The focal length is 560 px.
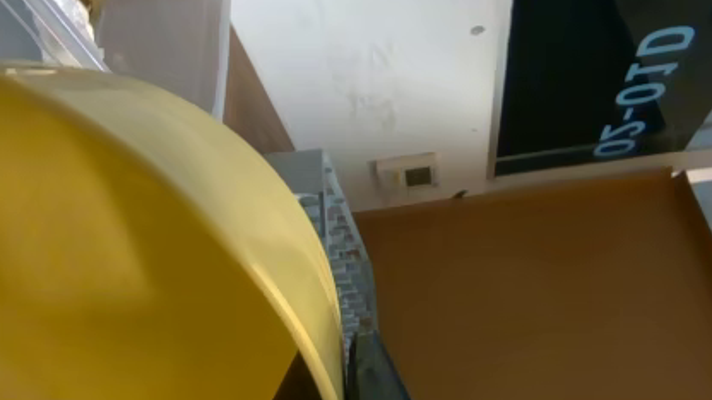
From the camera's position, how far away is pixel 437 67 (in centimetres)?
86.1

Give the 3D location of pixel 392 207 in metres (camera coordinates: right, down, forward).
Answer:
(0.085, 0.016, 1.302)

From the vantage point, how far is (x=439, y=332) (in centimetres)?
114.6

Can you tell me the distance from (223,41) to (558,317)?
3.209ft

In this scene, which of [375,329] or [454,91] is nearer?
[454,91]

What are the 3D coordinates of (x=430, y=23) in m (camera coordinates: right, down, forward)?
(0.104, -0.249, 0.767)

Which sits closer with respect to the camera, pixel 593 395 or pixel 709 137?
pixel 593 395

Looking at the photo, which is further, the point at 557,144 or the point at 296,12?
the point at 557,144

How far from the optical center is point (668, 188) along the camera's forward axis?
1.22m

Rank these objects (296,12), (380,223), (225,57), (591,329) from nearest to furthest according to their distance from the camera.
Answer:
(225,57) < (296,12) < (591,329) < (380,223)

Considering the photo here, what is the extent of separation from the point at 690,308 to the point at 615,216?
22.8cm

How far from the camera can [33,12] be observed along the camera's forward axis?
0.940 feet

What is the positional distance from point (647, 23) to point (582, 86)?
159 mm

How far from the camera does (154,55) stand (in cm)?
35.0

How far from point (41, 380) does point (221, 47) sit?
0.25 meters

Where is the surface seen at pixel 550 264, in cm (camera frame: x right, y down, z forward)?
(40.8, 13.3, 118.7)

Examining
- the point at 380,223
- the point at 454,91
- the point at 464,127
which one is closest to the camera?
the point at 454,91

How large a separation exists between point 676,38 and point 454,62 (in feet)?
1.26

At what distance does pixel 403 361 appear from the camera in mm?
1125

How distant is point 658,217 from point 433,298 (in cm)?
51.0

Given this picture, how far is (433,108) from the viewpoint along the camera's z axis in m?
0.96

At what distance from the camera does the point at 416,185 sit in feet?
3.99

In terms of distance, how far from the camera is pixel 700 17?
2.831 ft
